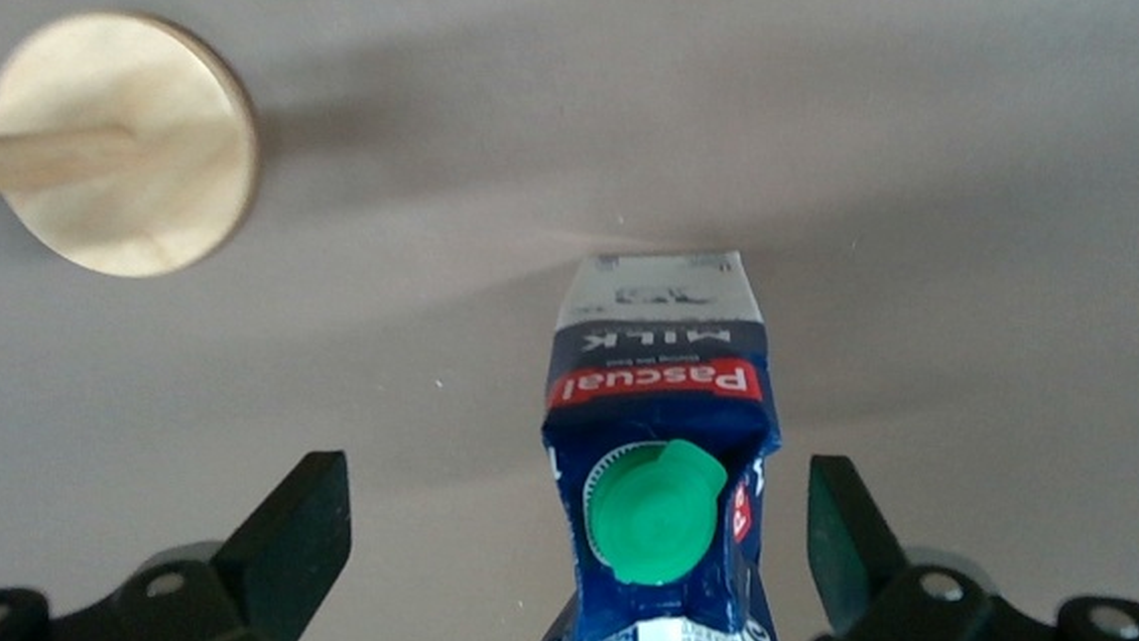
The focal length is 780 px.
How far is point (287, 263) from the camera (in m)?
0.38
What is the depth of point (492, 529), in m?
0.40
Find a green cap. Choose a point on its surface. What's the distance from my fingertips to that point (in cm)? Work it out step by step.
Where the fingertips would meet: at (578, 501), depth ≈ 16.4 cm
Green cap: at (654, 500), depth ≈ 17.4 cm
Forward = object depth - fingertip depth = 17.4 - 16.4 = 1.0 cm
Right of the fingertips ≈ 1.6 cm
Down from the fingertips ≈ 0.4 cm
Total distance = √(forward² + right² + down²) = √(1.0² + 1.6² + 0.4²) = 1.9 cm
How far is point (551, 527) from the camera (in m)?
0.39
